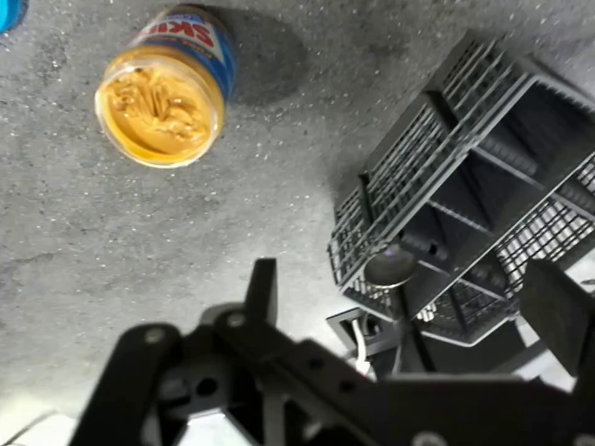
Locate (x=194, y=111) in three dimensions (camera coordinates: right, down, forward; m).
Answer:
(-0.063, -0.068, 0.281)

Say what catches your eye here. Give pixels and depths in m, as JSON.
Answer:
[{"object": "spoon", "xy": [390, 268], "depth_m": 0.372}, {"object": "cutlery holder", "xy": [408, 171], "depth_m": 0.348}]

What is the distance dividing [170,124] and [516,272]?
31.1cm

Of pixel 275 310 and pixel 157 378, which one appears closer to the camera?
pixel 157 378

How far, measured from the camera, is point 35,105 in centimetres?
40.8

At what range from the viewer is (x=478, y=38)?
1.171 ft

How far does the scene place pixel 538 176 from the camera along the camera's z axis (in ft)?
1.017

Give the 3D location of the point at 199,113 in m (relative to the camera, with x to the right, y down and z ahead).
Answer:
(-0.060, -0.067, 0.281)

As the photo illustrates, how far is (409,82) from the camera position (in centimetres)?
39.0

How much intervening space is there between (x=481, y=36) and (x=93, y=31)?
30.9cm

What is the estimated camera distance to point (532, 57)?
37.7 cm

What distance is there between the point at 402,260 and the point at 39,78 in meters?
0.342

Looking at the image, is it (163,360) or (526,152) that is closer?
(163,360)

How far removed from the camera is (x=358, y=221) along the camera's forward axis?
1.245 feet

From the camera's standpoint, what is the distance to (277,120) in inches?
16.30

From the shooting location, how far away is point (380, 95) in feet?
1.305

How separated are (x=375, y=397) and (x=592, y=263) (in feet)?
1.871

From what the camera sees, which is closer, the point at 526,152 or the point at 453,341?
the point at 526,152
